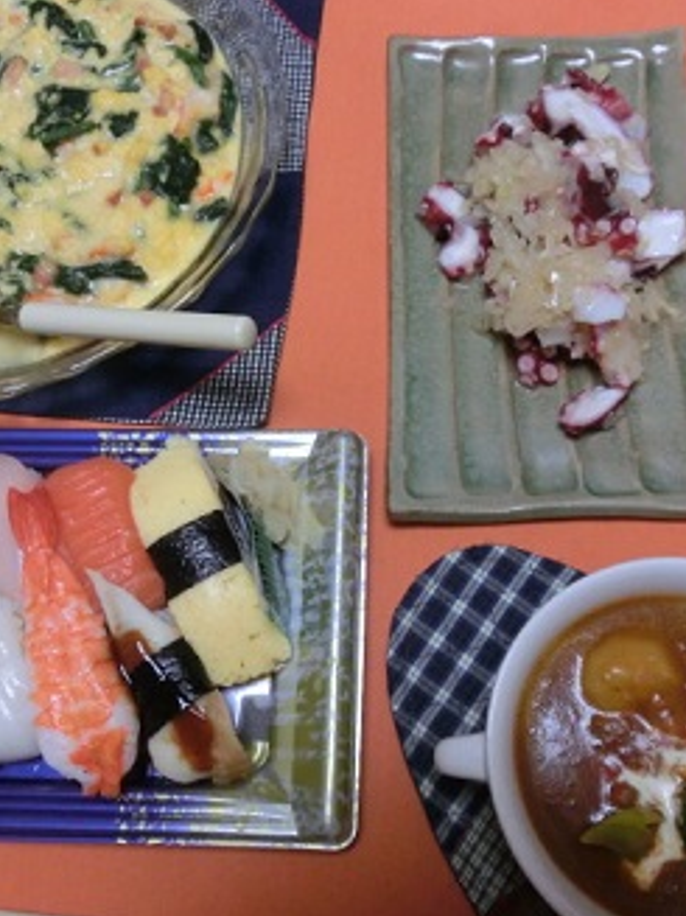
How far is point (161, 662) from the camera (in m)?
0.280
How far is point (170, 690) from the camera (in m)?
0.280
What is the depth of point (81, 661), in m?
0.283
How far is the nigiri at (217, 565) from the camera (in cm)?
30.9
